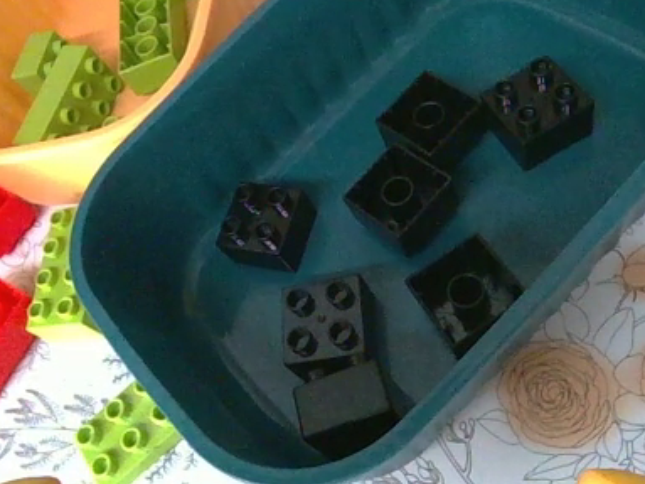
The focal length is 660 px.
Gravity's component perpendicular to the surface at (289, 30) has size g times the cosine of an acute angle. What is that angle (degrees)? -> ~83 deg.
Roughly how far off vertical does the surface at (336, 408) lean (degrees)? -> ~89 deg.
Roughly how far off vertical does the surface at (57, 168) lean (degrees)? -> ~11 deg.
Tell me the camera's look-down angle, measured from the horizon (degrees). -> ~57 deg.
